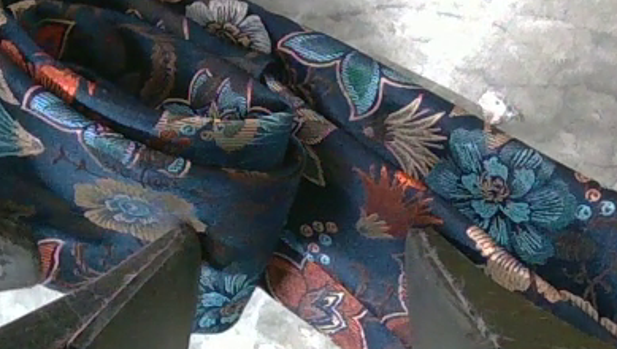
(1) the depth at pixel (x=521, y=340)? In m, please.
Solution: Roughly 0.084 m.
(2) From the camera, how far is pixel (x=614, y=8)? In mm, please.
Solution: Roughly 122 mm.
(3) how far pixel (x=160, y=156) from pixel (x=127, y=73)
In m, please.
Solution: Roughly 0.026 m.
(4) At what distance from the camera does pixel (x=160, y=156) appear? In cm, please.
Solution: Roughly 13.5 cm.
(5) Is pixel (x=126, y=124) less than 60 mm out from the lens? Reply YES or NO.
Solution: NO.
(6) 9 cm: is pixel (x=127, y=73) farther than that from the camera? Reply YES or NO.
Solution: YES.
